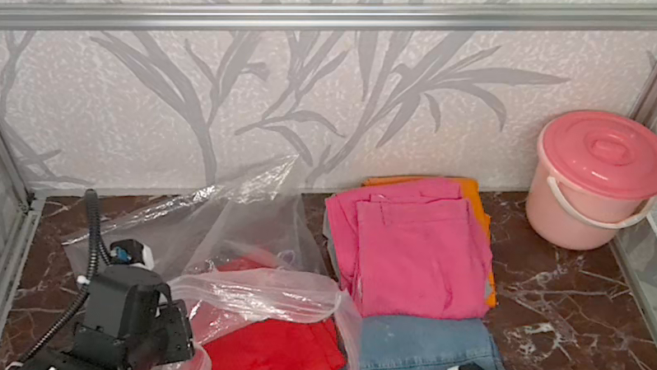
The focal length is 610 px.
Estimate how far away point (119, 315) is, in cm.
55.1
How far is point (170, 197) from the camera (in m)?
1.224
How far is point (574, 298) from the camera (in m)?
1.071
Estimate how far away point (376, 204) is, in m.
1.062
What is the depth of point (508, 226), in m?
1.191
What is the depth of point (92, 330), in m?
0.561
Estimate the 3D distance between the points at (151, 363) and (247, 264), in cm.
31.4
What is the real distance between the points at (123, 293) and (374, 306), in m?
0.530
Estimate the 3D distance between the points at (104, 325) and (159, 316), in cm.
12.5
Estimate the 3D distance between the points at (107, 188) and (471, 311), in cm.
76.6
